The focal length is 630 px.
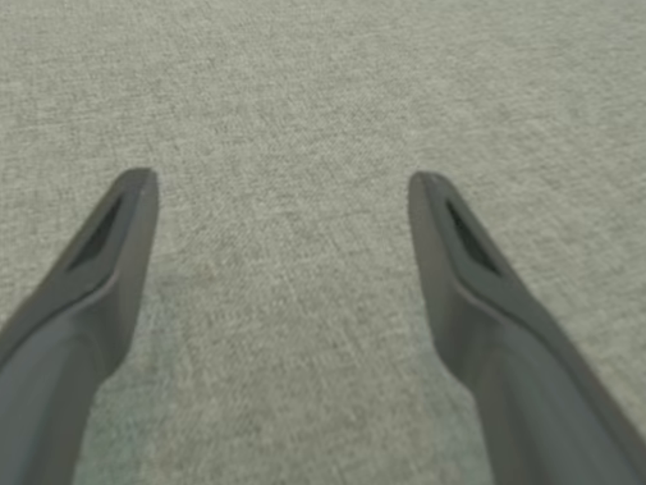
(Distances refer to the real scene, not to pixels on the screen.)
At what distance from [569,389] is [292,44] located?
143mm

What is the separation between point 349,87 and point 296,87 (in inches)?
0.59

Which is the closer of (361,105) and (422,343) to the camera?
(422,343)

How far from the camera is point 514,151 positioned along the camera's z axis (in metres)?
0.16

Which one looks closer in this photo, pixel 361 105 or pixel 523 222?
pixel 523 222

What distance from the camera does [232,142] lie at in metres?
0.15

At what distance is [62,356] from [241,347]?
39mm

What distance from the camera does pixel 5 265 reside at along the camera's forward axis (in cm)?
11.3

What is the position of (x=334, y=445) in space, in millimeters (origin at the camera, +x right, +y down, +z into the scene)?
(2, 30, 99)

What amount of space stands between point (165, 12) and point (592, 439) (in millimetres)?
180

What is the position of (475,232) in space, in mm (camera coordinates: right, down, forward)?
(22, -2, 93)

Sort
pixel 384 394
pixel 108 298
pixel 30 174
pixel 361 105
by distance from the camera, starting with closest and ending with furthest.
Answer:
1. pixel 108 298
2. pixel 384 394
3. pixel 30 174
4. pixel 361 105

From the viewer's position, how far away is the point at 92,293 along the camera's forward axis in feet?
0.26

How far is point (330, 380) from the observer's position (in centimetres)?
10.7

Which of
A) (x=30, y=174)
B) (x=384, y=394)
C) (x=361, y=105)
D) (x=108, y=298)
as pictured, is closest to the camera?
(x=108, y=298)

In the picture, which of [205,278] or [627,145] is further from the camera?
[627,145]

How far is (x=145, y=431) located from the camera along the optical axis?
96 millimetres

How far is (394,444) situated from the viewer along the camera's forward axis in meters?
0.10

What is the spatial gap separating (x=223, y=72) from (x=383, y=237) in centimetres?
7.3

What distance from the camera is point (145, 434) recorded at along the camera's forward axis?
0.314ft

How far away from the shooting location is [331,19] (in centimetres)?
20.4

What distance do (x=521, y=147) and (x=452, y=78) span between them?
0.112 feet

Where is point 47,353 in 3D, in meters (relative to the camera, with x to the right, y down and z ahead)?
(-0.032, 0.013, 0.072)
